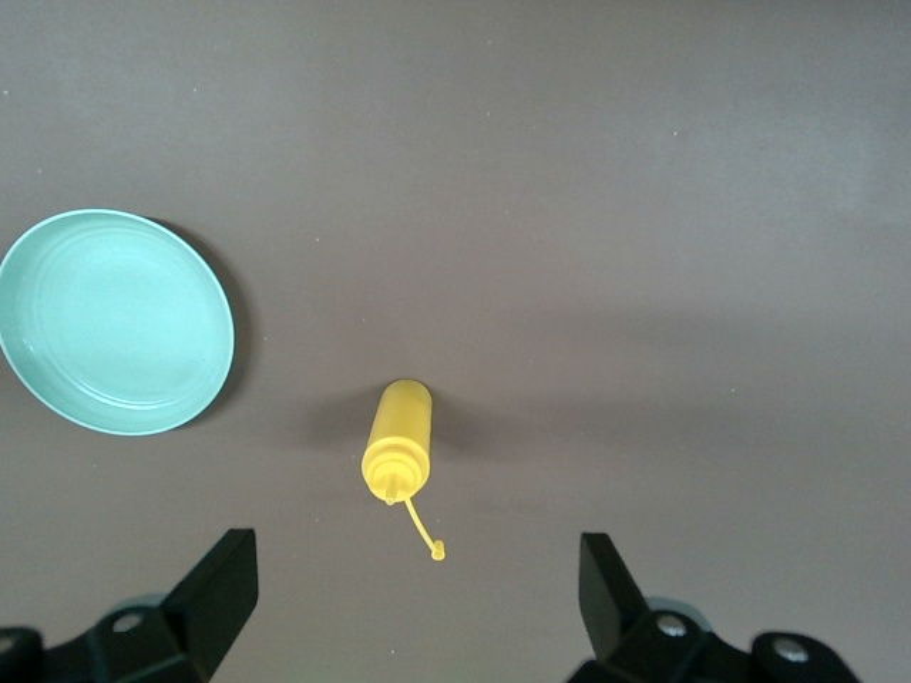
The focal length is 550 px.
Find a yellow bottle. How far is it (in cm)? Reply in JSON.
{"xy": [396, 456], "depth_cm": 37.5}
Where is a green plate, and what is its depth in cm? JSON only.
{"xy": [118, 327], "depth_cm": 48.6}
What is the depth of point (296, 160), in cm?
45.8
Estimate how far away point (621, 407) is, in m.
0.525
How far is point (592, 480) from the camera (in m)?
0.545
